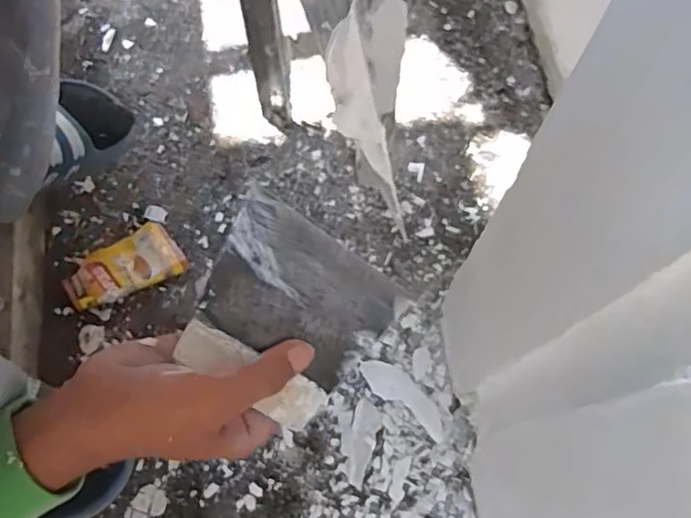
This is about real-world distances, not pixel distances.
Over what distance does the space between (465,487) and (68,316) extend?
41.6cm

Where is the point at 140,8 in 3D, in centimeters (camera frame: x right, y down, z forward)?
(-25.8, -31.5, 73.0)

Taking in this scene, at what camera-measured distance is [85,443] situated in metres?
0.28

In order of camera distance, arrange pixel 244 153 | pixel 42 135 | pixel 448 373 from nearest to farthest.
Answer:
pixel 42 135, pixel 448 373, pixel 244 153

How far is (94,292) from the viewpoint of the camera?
1.904ft

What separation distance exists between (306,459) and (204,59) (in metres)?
0.47

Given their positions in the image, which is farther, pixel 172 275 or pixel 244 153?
pixel 244 153

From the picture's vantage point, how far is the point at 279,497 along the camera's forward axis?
52.6cm

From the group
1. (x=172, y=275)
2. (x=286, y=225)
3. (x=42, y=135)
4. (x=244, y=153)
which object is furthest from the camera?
(x=244, y=153)

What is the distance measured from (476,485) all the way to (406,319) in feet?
0.51

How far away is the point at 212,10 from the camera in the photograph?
2.382 feet

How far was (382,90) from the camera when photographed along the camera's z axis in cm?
54.7

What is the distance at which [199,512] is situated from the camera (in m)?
0.52

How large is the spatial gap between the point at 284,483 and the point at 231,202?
29.5 centimetres

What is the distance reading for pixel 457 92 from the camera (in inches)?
26.94

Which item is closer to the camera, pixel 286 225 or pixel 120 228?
pixel 286 225

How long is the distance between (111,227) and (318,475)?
0.34 meters

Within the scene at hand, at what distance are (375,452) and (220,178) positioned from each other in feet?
1.09

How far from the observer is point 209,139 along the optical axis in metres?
0.67

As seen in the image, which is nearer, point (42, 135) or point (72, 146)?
point (42, 135)

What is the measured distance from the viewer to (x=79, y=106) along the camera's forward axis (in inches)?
22.42

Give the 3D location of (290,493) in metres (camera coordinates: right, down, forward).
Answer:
(-0.049, 0.211, 0.527)

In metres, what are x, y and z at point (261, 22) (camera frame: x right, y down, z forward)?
(-0.080, -0.226, 0.560)
